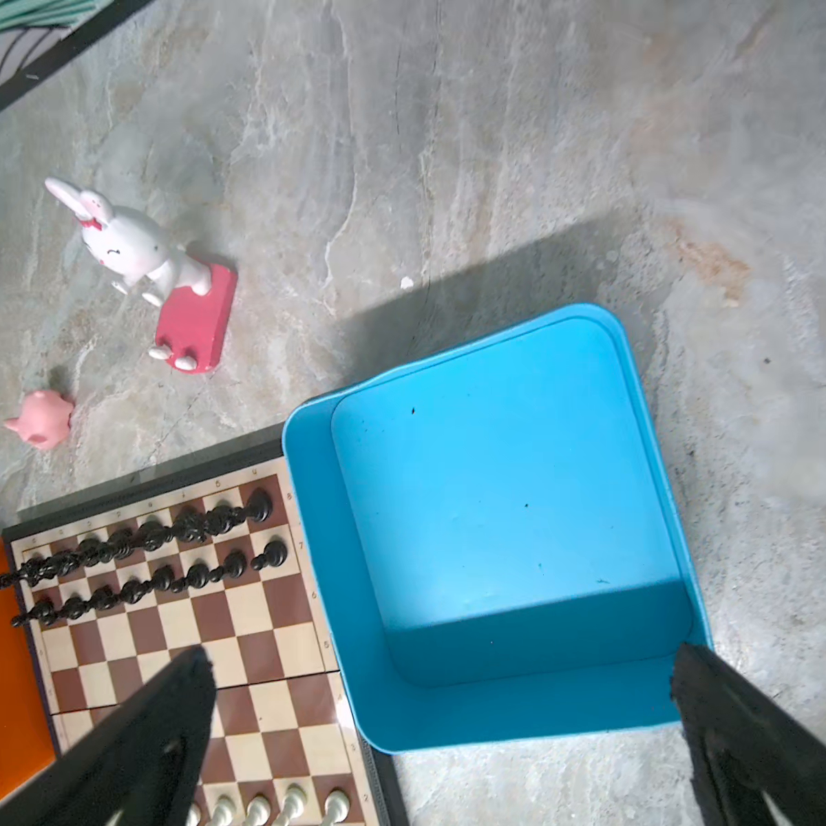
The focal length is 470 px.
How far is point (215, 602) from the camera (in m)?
0.325
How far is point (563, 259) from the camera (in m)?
0.268
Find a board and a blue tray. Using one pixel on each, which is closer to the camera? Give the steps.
Board: at (287, 738), depth ≈ 31.3 cm
Blue tray: at (498, 552), depth ≈ 28.2 cm
Depths: 28.2 < 31.3
Closer: blue tray
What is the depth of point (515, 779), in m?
0.288
